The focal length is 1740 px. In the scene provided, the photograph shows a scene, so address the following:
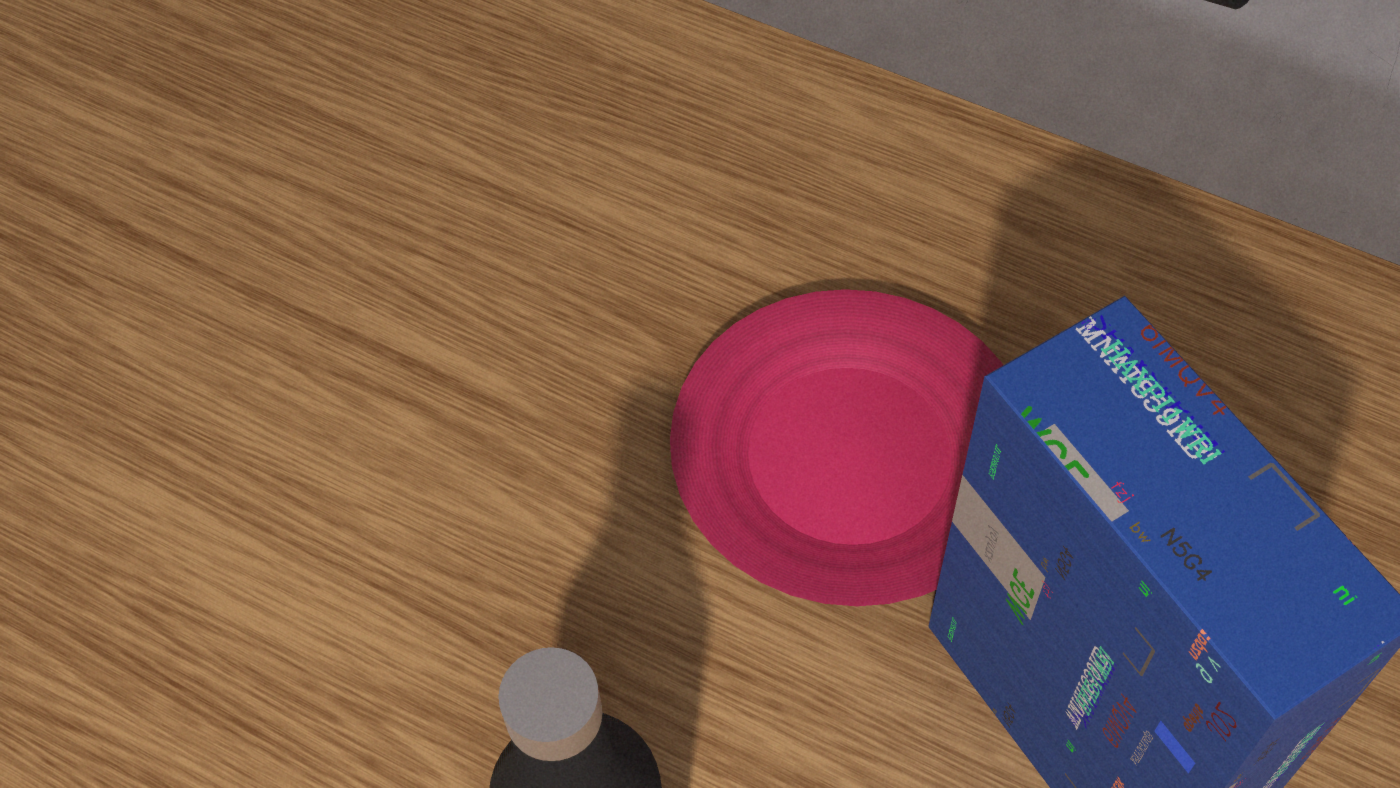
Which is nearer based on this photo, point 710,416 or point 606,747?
point 606,747

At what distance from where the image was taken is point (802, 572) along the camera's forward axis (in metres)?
0.778

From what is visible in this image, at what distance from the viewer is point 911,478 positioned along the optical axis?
2.664ft

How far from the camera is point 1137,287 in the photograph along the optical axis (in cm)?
86.9

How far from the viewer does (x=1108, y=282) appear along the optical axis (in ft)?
2.857

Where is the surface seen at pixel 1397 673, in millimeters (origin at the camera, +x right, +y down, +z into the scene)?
(306, 123, 761)

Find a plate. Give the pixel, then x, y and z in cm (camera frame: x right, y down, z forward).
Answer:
[831, 443], at (6.2, 2.3, 82.3)

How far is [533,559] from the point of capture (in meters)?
0.800

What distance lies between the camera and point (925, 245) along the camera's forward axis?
0.885m

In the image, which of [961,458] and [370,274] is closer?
[961,458]

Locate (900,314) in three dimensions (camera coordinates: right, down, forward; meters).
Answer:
(0.098, -0.039, 0.845)

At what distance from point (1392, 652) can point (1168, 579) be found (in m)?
0.080

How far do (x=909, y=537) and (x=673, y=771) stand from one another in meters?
0.152

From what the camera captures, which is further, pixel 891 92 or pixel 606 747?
pixel 891 92

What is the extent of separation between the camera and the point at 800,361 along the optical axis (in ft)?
2.765

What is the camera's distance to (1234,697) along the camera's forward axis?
0.544 metres

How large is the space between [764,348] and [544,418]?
11.2 centimetres

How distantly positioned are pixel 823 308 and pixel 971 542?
0.202 metres
